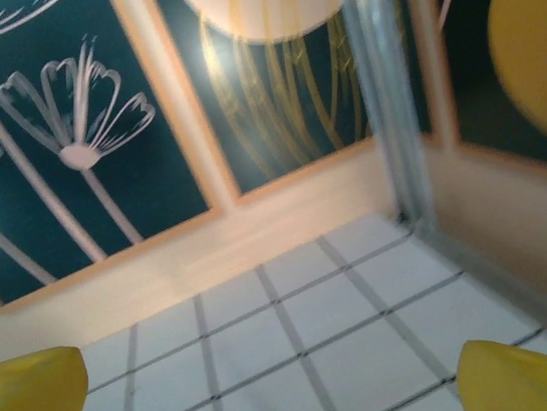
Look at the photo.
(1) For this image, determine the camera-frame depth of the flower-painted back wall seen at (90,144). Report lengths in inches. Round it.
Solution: 19
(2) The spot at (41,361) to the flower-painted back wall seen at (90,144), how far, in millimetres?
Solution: 445
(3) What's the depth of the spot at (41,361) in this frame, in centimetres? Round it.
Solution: 8
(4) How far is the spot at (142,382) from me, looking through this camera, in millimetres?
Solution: 453
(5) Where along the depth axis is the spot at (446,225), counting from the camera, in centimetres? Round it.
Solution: 57
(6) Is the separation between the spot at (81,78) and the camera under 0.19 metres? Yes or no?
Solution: No.
